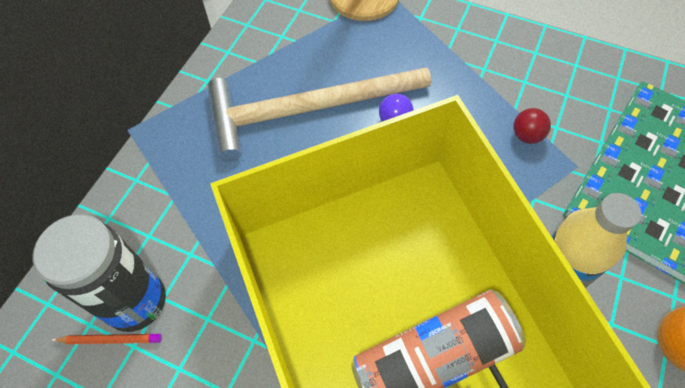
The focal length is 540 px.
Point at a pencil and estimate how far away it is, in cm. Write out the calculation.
Position in the image: (110, 339)
Opposite edges: (52, 339), (161, 338)
Apparent size = √((161 − 52)² + (339 − 338)²) = 109 px
Real size ≈ 11.3 cm
Distance = focal length × real size ÷ apparent size = 540 × 11.3 ÷ 109 = 56.0 cm
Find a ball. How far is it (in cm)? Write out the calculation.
Position in the image: (394, 107)
Opposite edges: (379, 111), (408, 100)
Apparent size = √((408 − 379)² + (111 − 100)²) = 31 px
Real size ≈ 3.7 cm
Distance = focal length × real size ÷ apparent size = 540 × 3.7 ÷ 31 = 64.5 cm
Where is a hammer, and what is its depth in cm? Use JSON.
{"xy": [297, 104], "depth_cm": 66.1}
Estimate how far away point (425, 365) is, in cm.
41.1
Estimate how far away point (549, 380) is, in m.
0.523
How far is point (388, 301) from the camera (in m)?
0.563
